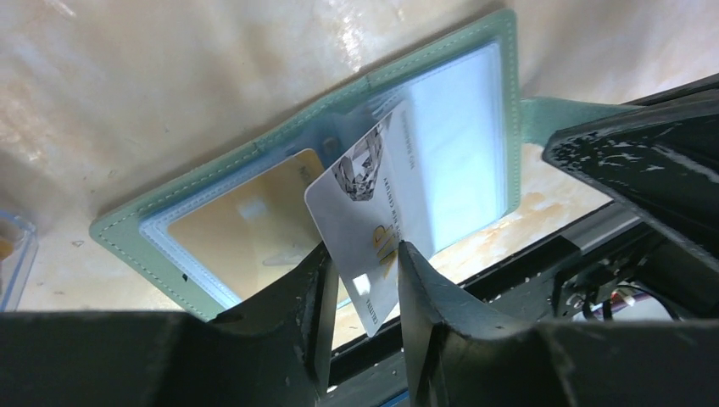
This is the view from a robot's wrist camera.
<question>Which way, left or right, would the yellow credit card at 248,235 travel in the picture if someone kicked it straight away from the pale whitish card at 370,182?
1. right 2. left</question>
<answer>2.</answer>
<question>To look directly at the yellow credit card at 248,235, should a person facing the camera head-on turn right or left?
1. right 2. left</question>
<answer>1.</answer>
